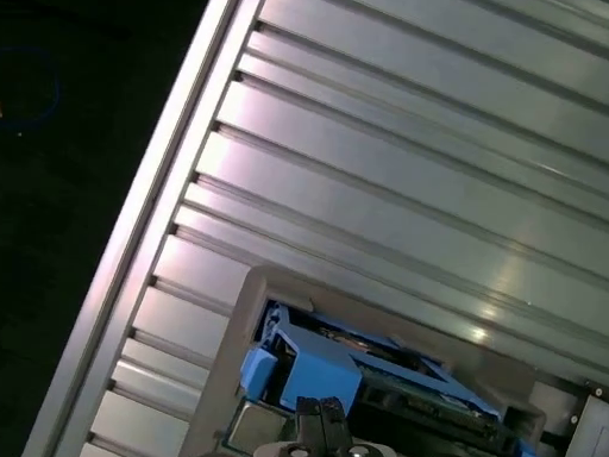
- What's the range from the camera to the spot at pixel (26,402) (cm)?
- Around 110.7 cm.
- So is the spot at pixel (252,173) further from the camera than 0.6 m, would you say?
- No.
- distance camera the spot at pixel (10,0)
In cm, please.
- Around 109.1 cm.
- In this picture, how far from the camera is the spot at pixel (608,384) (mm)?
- Around 348 mm.
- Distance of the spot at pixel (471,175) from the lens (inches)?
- Around 13.6 in.
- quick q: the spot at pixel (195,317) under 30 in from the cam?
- Yes.
